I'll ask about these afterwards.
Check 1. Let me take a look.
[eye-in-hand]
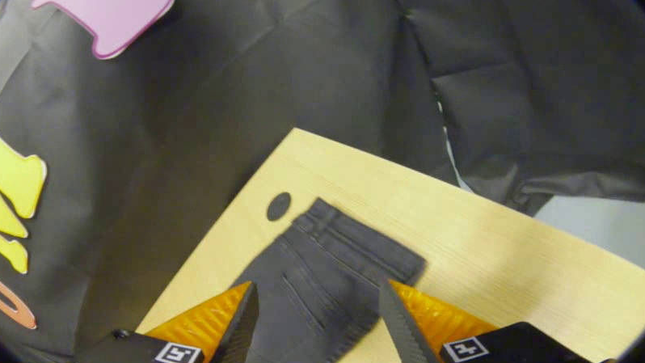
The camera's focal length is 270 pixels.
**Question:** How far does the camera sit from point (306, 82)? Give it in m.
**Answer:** roughly 0.479 meters

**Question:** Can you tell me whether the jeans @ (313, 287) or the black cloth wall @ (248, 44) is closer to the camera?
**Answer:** the jeans

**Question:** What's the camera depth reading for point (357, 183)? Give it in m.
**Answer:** roughly 0.311 meters

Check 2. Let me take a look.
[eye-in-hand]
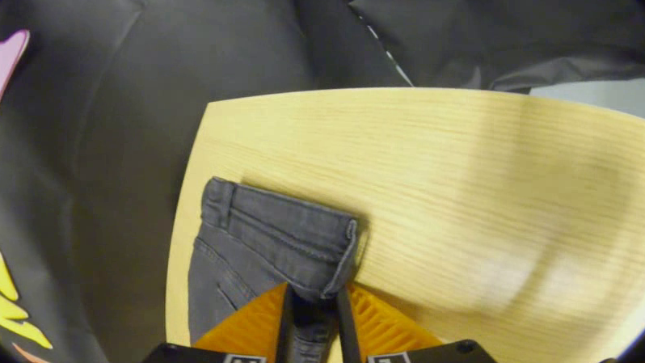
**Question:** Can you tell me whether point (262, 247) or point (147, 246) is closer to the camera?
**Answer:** point (262, 247)

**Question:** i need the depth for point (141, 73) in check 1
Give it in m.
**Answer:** roughly 0.308 meters

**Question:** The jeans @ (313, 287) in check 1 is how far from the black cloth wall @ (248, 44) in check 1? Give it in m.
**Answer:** roughly 0.443 meters

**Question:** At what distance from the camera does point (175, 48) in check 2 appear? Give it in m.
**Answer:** roughly 0.319 meters

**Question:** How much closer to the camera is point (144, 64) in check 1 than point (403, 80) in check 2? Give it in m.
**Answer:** 0.473 meters

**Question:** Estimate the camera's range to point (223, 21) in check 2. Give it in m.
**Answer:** roughly 0.339 meters

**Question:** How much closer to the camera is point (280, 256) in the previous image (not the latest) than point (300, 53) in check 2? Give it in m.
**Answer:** 0.139 meters

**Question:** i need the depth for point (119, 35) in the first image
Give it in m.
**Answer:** roughly 0.252 meters

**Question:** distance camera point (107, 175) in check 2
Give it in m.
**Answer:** roughly 0.299 meters

